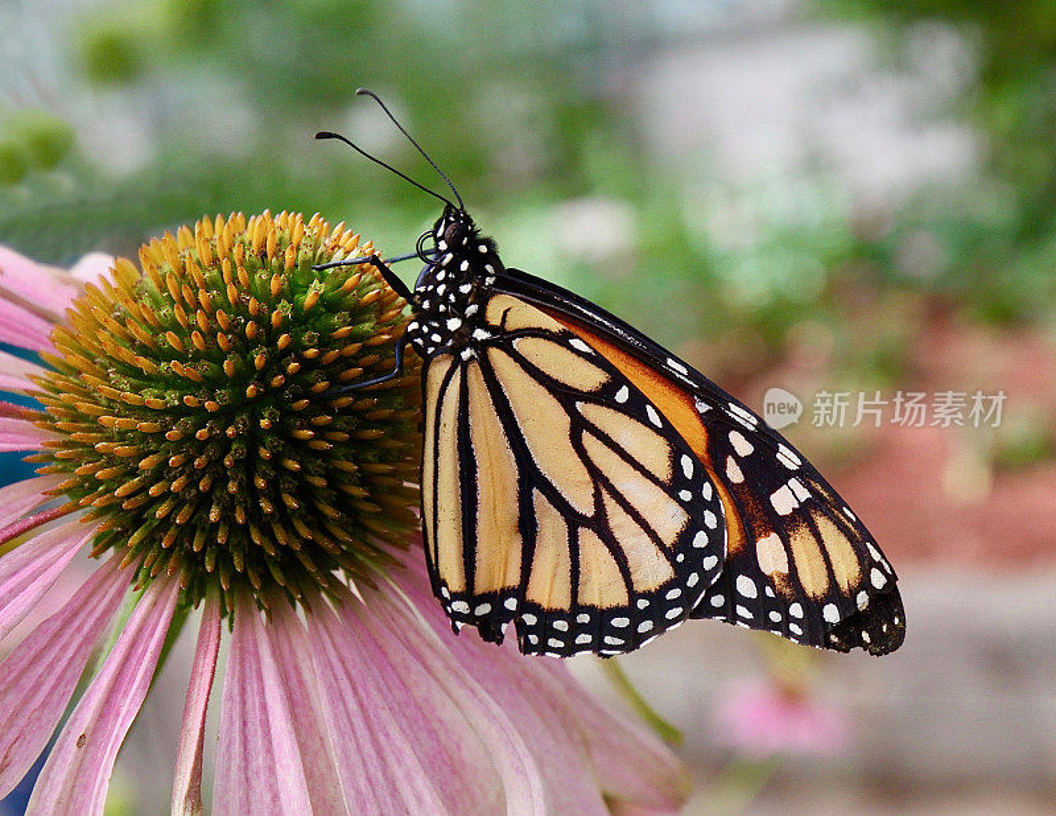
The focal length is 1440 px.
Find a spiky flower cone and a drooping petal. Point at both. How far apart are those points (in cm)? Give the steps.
Spiky flower cone: at (236, 409), depth ≈ 12.5 cm
Drooping petal: at (562, 720), depth ≈ 13.5 cm
Offset across the image ≈ 4.1 cm
Depth offset = 13.5 - 12.5 = 1.0 cm
Distance = √(offset across the image² + depth offset²) = √(4.1² + 1.0²) = 4.2 cm
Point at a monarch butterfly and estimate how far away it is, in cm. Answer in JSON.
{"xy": [610, 473], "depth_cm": 13.6}
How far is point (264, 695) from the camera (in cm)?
12.5
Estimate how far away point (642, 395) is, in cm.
13.6
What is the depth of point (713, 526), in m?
0.131
